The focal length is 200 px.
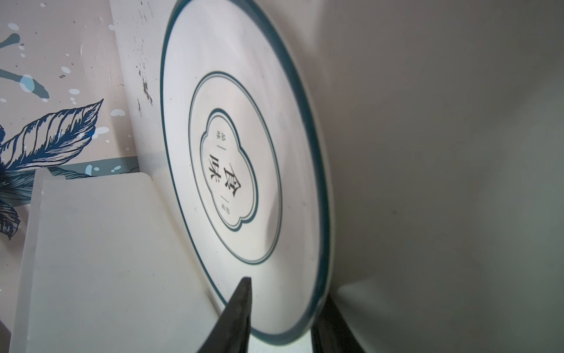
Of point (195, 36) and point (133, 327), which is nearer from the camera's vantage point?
point (195, 36)

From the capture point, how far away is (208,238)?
189 millimetres

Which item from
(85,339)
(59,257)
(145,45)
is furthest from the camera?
(145,45)

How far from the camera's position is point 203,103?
0.440 feet

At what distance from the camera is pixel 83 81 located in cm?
40.8

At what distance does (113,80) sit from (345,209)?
0.568 m

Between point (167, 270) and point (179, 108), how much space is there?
190 millimetres

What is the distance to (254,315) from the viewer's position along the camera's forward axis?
5.25 inches

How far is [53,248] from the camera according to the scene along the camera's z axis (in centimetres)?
21.7

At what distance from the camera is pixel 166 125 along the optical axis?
0.211 meters

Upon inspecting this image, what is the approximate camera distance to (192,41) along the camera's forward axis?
12.4cm

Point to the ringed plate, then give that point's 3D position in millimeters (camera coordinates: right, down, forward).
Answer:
(235, 171), at (-28, -1, 120)

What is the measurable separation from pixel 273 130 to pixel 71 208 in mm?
345

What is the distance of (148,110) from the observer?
303mm

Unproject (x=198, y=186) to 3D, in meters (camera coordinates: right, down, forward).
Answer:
(-0.076, 0.011, 0.181)

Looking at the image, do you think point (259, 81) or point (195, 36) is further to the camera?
point (195, 36)

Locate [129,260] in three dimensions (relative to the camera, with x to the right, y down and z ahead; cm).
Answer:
(-18.4, 9.9, 24.1)

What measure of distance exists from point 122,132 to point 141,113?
0.196 meters
